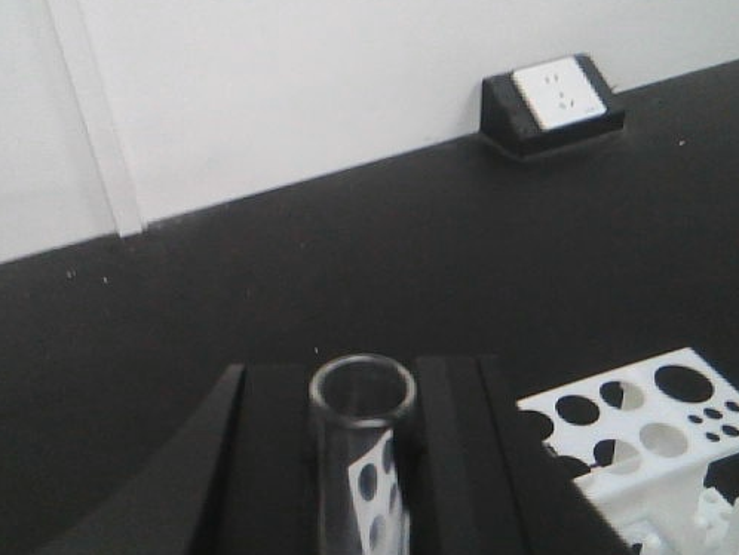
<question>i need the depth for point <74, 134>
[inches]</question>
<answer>27.4</answer>
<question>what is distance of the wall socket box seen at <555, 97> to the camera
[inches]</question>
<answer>33.3</answer>
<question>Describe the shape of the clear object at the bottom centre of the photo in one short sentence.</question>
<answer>It is an upright cylinder with a round top rim.</answer>
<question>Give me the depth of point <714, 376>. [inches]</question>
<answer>16.2</answer>
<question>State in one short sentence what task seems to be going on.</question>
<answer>A gripper seems to be handling a clear tube-like container near a white rack with holes.</answer>
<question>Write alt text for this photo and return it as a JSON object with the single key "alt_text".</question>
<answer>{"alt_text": "A clear cylinder in front of a black tabletop, with a white holed rack at the lower right and a power socket in a black housing near a white wall."}</answer>
